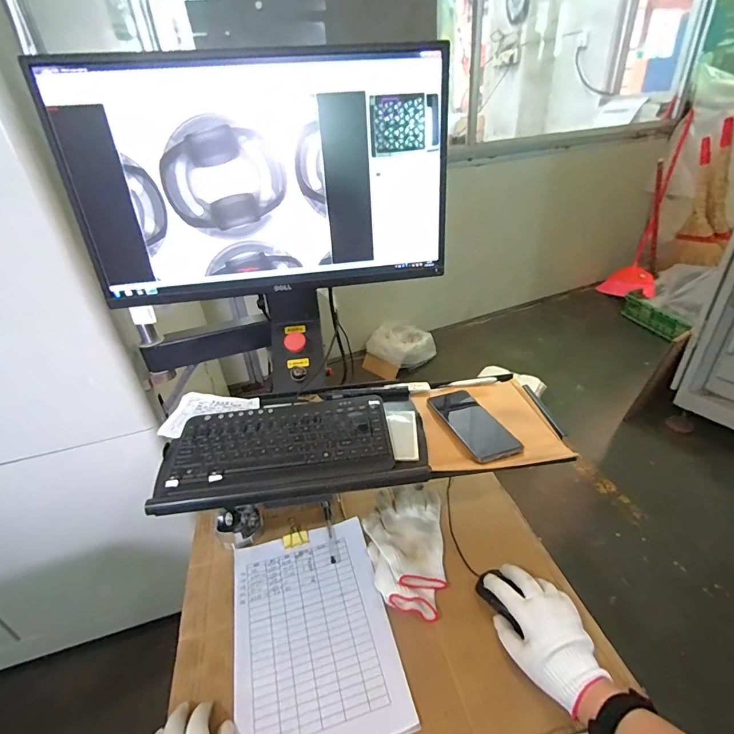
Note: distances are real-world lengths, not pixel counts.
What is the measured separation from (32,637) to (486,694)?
3.950 feet

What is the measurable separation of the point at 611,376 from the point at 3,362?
2389 mm

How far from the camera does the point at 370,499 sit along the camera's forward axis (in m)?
0.741

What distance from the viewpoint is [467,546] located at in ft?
2.159

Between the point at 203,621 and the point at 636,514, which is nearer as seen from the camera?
the point at 203,621

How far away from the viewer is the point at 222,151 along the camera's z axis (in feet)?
1.884

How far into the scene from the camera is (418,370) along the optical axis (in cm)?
224.1

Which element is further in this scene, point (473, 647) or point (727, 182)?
point (727, 182)

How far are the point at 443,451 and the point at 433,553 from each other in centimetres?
16.9

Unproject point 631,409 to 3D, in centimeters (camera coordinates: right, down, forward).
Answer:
(109.2, 17.4, 167.9)

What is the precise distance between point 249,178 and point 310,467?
429 millimetres

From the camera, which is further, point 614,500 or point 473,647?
point 614,500

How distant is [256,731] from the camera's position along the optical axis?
47.9cm

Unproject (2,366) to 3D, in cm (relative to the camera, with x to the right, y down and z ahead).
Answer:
(-75.4, -0.1, 84.0)

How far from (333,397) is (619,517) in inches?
47.29

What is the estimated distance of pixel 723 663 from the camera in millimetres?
1043

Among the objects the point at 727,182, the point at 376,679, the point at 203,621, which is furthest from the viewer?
the point at 727,182

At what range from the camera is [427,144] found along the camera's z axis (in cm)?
61.2

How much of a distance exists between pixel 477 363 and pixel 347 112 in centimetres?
194.7

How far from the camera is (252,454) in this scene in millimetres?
583

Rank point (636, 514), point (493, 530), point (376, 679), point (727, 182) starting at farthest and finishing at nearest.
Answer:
point (727, 182) → point (636, 514) → point (493, 530) → point (376, 679)

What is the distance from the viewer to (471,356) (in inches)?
94.40

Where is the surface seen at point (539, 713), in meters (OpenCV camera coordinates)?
(0.202, 0.406, 0.476)
